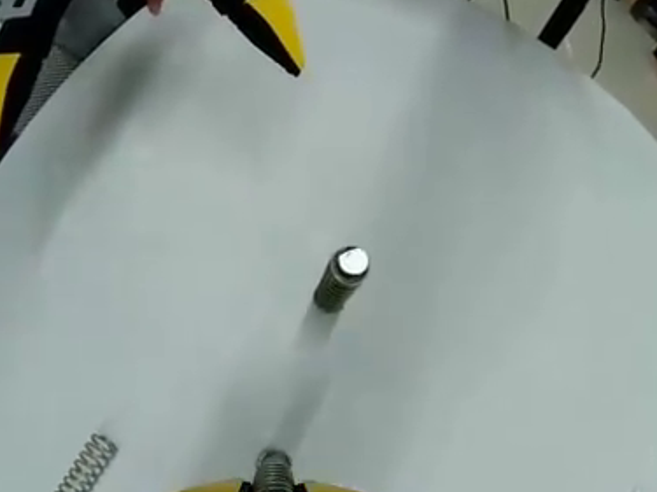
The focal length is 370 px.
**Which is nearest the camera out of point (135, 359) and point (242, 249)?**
point (135, 359)

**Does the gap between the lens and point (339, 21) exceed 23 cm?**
yep

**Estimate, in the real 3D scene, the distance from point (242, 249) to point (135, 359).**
around 8.1 cm

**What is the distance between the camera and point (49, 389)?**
around 14.6 cm

